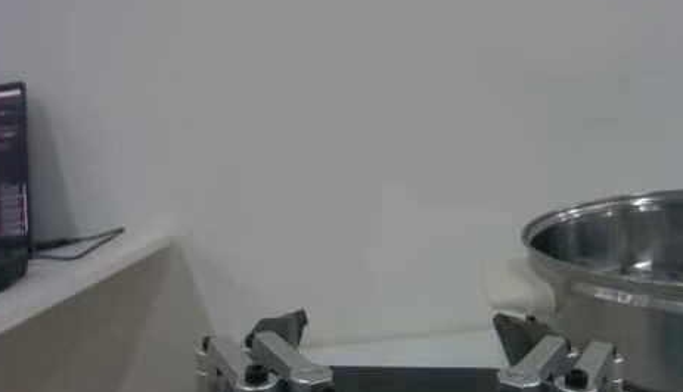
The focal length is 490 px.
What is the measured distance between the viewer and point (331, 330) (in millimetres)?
755

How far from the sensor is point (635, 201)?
1.554 ft

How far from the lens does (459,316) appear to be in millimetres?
716

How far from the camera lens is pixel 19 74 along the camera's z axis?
0.794m

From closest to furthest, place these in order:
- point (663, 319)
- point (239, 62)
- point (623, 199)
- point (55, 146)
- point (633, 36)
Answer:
point (663, 319)
point (623, 199)
point (633, 36)
point (239, 62)
point (55, 146)

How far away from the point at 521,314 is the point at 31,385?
33.74 inches

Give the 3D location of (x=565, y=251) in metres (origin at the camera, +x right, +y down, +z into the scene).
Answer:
(0.223, 0.055, 0.464)

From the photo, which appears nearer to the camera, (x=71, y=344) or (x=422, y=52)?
(x=422, y=52)

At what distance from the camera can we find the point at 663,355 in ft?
0.857

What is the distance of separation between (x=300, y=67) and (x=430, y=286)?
1.233 ft

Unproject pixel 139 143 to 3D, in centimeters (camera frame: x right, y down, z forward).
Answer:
(-30.8, -8.0, 77.4)

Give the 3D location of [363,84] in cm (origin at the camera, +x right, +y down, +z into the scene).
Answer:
(3.3, -16.0, 70.1)

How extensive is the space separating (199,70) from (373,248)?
0.371 m

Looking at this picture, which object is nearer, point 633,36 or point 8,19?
point 633,36

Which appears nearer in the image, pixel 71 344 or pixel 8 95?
pixel 8 95

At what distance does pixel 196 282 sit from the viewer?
78.4 cm

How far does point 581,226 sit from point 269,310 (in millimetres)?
487

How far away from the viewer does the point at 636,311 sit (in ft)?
0.879

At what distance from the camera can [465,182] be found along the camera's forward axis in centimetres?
69.0

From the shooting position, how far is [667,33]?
61.2cm

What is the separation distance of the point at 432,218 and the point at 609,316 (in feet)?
1.394

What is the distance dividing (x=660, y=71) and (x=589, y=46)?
101mm

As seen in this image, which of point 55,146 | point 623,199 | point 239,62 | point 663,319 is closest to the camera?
point 663,319
